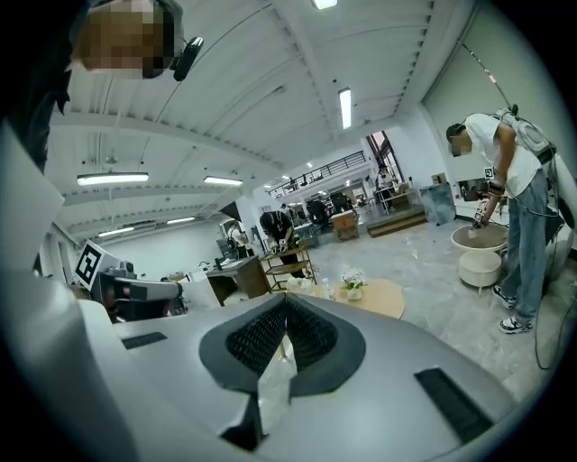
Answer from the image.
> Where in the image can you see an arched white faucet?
No arched white faucet in view
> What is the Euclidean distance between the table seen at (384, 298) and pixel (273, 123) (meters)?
2.89
